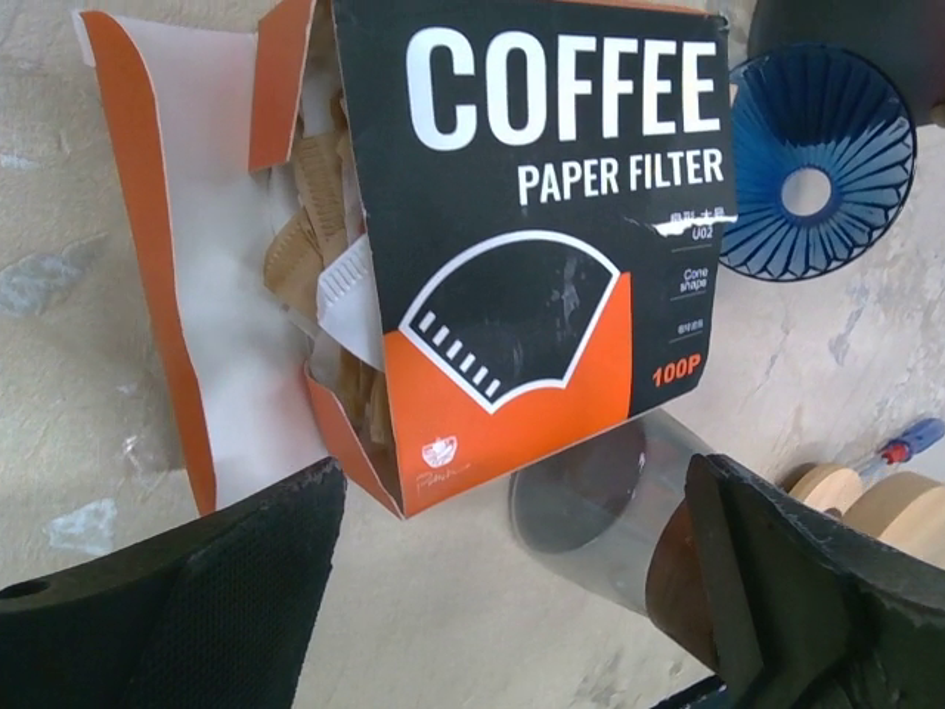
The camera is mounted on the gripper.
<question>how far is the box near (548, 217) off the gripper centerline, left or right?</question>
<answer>0.5 cm to the right.</answer>
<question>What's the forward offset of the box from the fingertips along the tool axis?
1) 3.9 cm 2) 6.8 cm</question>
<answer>2)</answer>
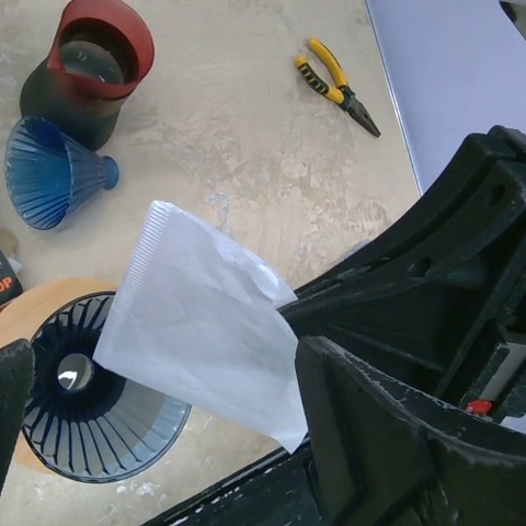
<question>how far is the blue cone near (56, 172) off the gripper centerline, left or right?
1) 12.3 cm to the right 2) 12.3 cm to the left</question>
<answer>2)</answer>
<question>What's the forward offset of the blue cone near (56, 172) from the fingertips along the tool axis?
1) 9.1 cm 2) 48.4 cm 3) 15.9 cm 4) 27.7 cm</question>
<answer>4)</answer>
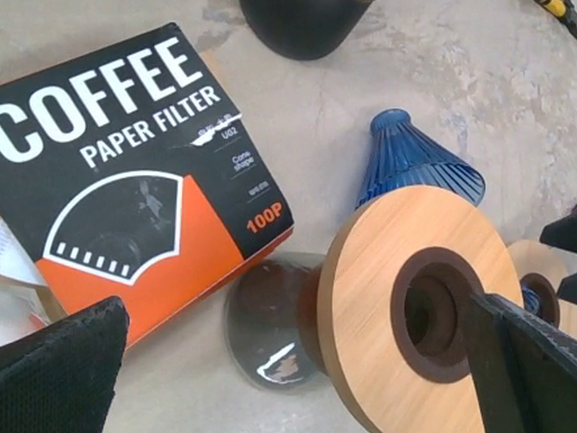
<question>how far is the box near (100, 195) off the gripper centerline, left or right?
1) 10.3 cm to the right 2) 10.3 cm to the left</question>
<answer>2)</answer>
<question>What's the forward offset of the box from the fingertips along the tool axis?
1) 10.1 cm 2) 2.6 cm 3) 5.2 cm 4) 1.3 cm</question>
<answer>1)</answer>
